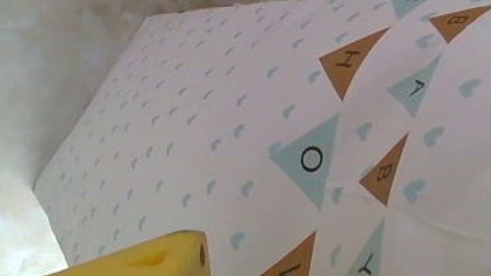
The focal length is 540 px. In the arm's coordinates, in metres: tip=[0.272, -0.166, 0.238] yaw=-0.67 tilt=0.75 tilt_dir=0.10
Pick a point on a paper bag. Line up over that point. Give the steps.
Paper bag: pixel (247, 138)
Spot straight below the gripper: (297, 259)
Error right in the image ≈ 0.011 m (measured in the arm's xy plane; from this camera angle, the point appears left of the landing spot)
Error up in the image ≈ 0.017 m
Image right, in the arm's axes = (cos(yaw), sin(yaw)) = (cos(-0.67), sin(-0.67)) = (0.784, -0.621)
Image up, in the arm's axes = (-sin(yaw), cos(yaw)) = (0.621, 0.784)
Move = error right × image right + error up × image up = 0.011 × (0.784, -0.621) + 0.017 × (0.621, 0.784) = (0.019, 0.006) m
New position = tip + move = (0.272, -0.166) + (0.019, 0.006) = (0.291, -0.160) m
Length of the move = √(0.019² + 0.006²) = 0.01992 m
Lined up to begin with (within 0.02 m)? 0.01992 < 0.02, so yes
